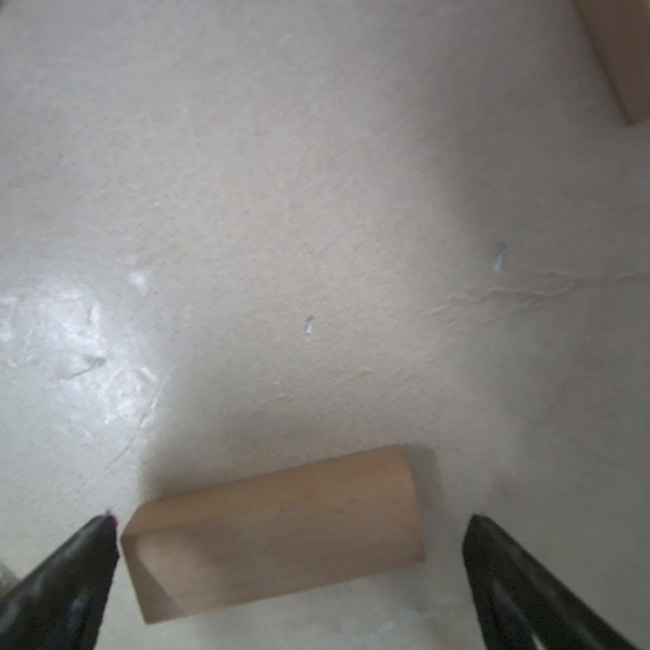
### how far to the plank near x=274, y=533 from the fingertips
(in mm) Just the number.
4

